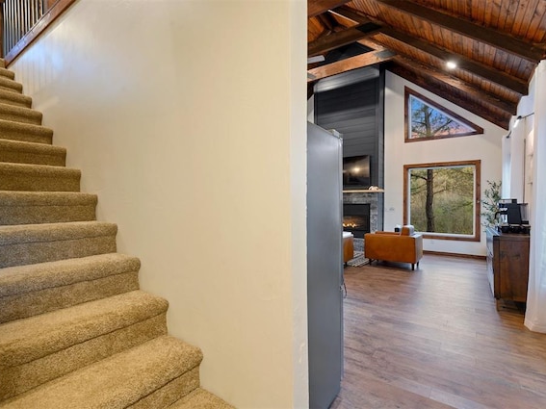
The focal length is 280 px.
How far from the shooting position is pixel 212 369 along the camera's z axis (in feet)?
4.67

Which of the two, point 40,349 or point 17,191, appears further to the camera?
point 17,191

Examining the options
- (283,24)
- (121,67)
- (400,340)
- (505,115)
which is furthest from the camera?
(505,115)

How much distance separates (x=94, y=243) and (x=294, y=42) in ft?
5.68

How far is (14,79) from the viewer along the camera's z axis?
339 cm

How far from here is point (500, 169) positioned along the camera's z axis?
6193mm

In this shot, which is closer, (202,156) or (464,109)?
(202,156)

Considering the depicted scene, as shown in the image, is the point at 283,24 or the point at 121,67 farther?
the point at 121,67

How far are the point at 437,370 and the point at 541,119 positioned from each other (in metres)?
2.62

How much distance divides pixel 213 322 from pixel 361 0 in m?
5.30

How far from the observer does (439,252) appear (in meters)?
6.83

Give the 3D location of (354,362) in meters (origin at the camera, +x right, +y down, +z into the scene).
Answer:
(0.67, 1.29, 2.29)

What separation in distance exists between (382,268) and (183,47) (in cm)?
506

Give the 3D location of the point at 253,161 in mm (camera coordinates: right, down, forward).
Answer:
(-84, -187, 1208)

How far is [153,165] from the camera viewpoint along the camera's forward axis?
5.42 ft

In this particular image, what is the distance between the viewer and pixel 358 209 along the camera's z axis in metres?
7.80

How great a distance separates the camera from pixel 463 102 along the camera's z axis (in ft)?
20.8

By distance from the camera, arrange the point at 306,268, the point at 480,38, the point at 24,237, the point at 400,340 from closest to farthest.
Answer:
the point at 306,268 < the point at 24,237 < the point at 400,340 < the point at 480,38

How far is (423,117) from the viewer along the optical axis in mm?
7167

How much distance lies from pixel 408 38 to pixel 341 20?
92.4 inches

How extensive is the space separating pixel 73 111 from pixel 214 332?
7.38 ft

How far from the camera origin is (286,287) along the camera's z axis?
3.74ft

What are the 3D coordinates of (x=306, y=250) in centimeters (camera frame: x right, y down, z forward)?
(16, 22, 131)
